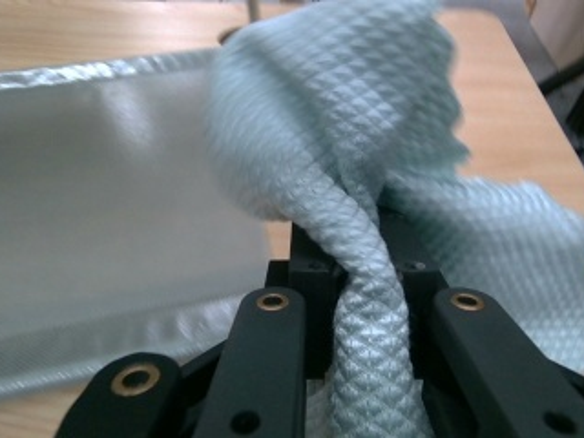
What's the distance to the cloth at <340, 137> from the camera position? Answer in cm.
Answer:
9.0cm
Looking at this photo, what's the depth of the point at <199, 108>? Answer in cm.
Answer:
29.7cm
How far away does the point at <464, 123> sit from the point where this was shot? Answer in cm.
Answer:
27.8cm
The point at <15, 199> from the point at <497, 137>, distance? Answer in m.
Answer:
0.307m
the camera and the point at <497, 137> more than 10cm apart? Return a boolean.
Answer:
true
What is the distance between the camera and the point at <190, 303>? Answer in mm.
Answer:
189mm
